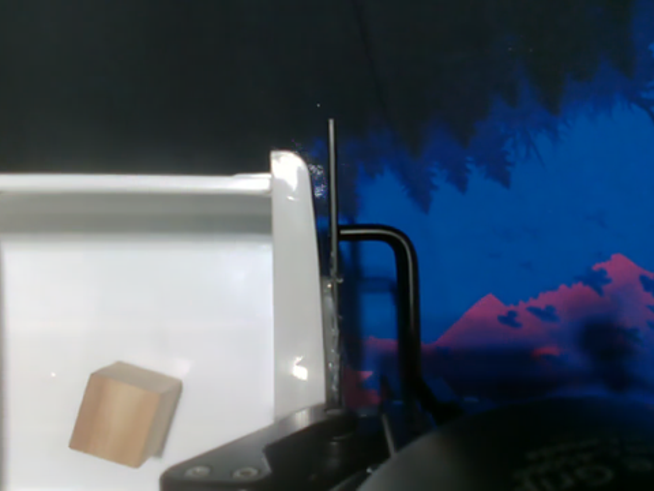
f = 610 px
depth of point <393, 322>
a: 36.4 centimeters
b: 66.9 centimeters
a: 36.4 centimeters
the depth at point <508, 152>?
a: 12.3 centimeters
b: 36.5 centimeters
c: 21.2 centimeters
d: 7.2 centimeters
b: 36.5 centimeters
How far is point <643, 270> to point <250, 108>?
a: 12.2 centimeters
b: 24.9 centimeters
c: 103.8 centimeters
d: 50.8 centimeters
b: 24.9 centimeters
Estimate the distance between the camera and point <250, 108>.
a: 20.8 centimeters
b: 36.9 centimeters
b: 36.9 centimeters
How far back from the lens is point <143, 158>?
a: 75.7 centimeters
b: 37.0 centimeters
c: 155.2 centimeters
b: 37.0 centimeters
Range to point <643, 270>?
a: 24.0 centimeters
b: 55.0 centimeters
c: 83.2 centimeters
d: 36.4 centimeters
d: 36.4 centimeters
Tell me the distance from the viewpoint to point <386, 326>.
a: 36.4 centimeters
b: 22.4 centimeters
a: 36.4 centimeters
Judging from the image, how far is point <508, 152> from point <393, 322>?
a: 12.1 centimeters
b: 22.0 centimeters
c: 6.6 centimeters
d: 3.6 centimeters
a: 12.1 centimeters
